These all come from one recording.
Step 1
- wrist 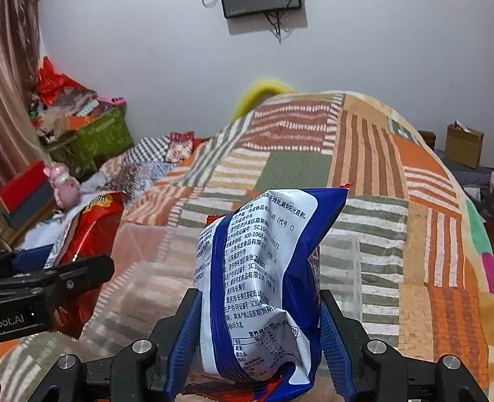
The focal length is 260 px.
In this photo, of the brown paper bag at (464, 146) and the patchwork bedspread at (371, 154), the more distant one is the brown paper bag.
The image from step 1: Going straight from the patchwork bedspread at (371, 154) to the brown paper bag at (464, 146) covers 103.3 centimetres.
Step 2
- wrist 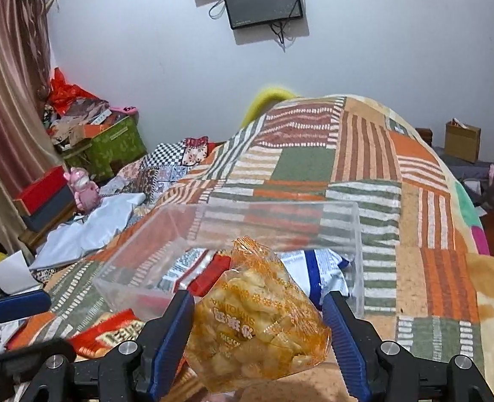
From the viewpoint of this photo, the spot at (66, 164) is 153.8 centimetres away.
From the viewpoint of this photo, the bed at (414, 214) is 35.3 centimetres away.
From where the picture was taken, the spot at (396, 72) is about 120.6 centimetres away.
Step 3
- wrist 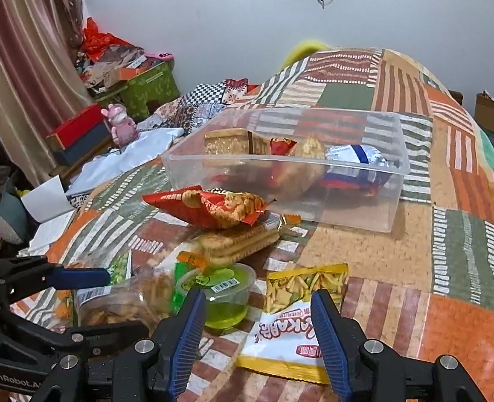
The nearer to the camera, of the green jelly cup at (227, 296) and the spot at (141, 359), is the spot at (141, 359).
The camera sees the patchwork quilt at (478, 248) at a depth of 18.5 centimetres.
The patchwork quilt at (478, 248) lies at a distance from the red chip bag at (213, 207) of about 26.1 centimetres.
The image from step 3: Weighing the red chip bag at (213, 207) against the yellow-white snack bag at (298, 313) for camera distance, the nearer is the yellow-white snack bag.
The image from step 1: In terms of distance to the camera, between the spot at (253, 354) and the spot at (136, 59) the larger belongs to the spot at (136, 59).
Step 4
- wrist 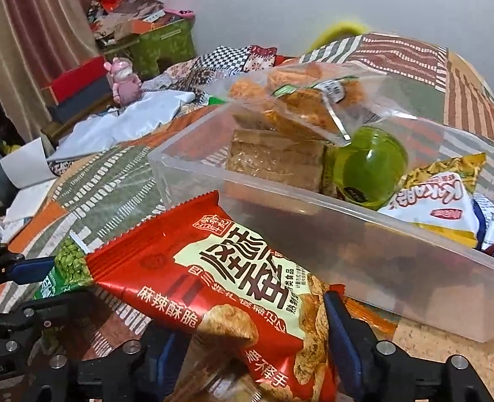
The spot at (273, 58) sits 87.3 centimetres from the camera.
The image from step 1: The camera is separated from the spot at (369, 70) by 119.2 centimetres.
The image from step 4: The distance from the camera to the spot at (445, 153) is 26.2 centimetres.
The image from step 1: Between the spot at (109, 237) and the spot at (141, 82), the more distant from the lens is the spot at (141, 82).
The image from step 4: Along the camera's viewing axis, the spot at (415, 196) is 13.6 centimetres out.
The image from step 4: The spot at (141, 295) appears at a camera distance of 7.2 centimetres.
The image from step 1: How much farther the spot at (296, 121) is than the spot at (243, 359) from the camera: 44.1 centimetres.
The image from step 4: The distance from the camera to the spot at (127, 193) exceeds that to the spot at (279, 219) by 11.6 centimetres.
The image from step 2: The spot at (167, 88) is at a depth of 161.9 centimetres.
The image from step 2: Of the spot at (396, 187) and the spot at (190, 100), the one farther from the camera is the spot at (190, 100).
